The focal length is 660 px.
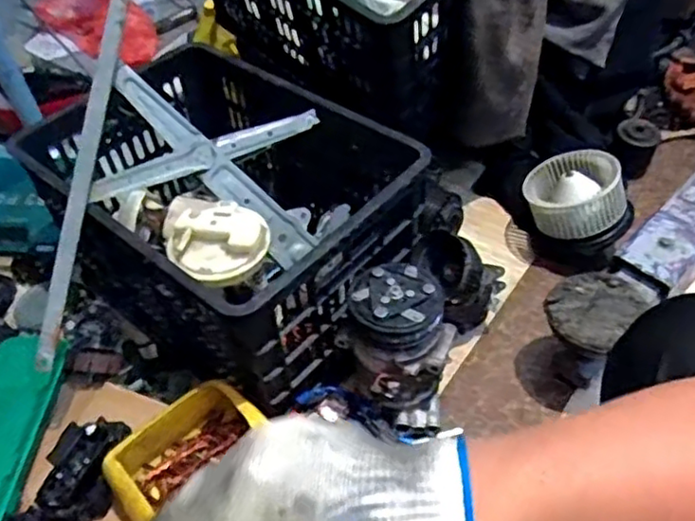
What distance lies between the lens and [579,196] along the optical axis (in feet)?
3.387

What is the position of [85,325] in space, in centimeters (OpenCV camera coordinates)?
(-38.9, 9.6, 98.5)

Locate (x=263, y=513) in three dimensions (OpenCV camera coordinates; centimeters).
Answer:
(-3.1, 9.4, 24.5)

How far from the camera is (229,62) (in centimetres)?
101.4

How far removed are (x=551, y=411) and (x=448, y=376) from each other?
0.484ft

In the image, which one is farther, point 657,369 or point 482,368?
point 482,368

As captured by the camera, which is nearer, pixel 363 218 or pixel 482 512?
pixel 482 512

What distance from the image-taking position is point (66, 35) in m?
1.373

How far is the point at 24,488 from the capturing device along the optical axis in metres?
0.835

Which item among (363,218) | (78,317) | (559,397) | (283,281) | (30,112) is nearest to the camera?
(283,281)

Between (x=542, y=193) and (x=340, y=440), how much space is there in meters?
0.830

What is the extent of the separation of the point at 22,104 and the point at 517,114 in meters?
0.860

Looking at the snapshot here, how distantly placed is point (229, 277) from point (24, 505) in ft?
1.287

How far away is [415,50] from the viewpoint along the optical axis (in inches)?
35.82

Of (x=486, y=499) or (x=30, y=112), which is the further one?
(x=30, y=112)

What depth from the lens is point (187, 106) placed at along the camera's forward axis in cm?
108.3

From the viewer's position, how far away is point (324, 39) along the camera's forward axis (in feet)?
3.139

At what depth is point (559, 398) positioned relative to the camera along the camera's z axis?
90.1cm

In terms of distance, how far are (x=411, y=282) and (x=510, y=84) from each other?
1.294 feet

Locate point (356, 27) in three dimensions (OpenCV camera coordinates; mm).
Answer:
(13, -315, 883)

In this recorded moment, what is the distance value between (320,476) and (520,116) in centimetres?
89.5

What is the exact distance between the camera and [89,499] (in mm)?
786

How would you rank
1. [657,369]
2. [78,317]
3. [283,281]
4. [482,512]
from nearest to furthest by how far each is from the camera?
[482,512] → [657,369] → [283,281] → [78,317]
